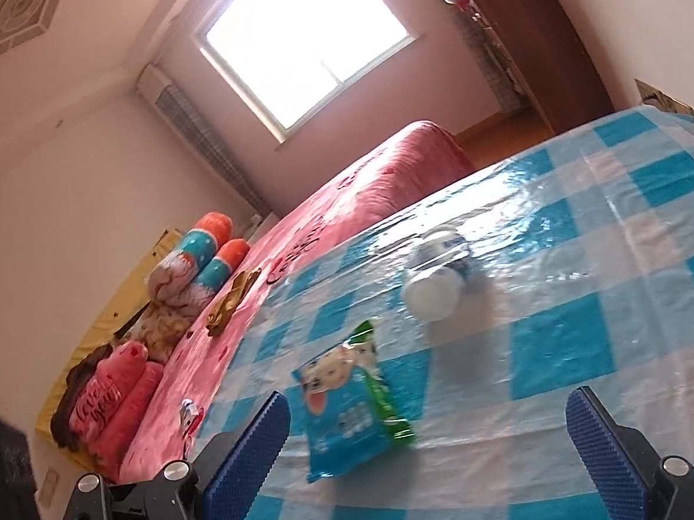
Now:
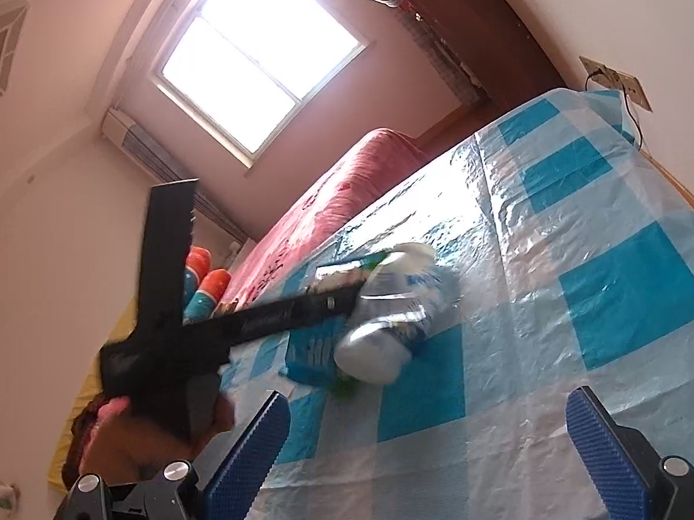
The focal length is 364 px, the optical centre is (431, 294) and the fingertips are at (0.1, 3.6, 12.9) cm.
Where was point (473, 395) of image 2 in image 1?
[622, 352]
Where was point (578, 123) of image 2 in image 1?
[677, 138]
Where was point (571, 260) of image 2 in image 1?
[693, 248]
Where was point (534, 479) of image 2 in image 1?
[692, 420]
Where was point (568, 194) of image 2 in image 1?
[680, 196]
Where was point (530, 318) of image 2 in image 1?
[666, 291]
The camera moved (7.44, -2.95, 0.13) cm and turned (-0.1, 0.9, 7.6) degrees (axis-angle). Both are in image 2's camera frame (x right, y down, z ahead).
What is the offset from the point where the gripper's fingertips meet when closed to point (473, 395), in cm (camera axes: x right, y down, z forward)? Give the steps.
Match in image 1: (622, 352)
Lens distortion: too large to triangulate
Depth ≈ 15.9 cm
Right of the camera = (x - centre x) * depth / focal length = (473 - 431) * 15.9 / 364 = 1.8 cm
Down from the camera = (y - centre y) * depth / focal length = (395 - 294) * 15.9 / 364 = 4.4 cm
From the fingertips = (right, down, depth) - fingertips = (1.8, 4.4, 15.9) - (0.1, 3.6, 12.9) = (1.7, 0.8, 3.0) cm
Between the fingers? no
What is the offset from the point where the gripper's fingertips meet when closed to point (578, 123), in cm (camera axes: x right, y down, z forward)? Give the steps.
Match in image 1: (677, 138)
Lens distortion: too large to triangulate
Depth ≈ 23.7 cm
Right of the camera ≈ 11.1 cm
Down from the camera ≈ -12.9 cm
From the fingertips = (right, down, depth) - fingertips = (11.1, -12.9, 23.7) - (0.1, 3.6, 12.9) = (11.0, -16.5, 10.8) cm
Between the fingers? no
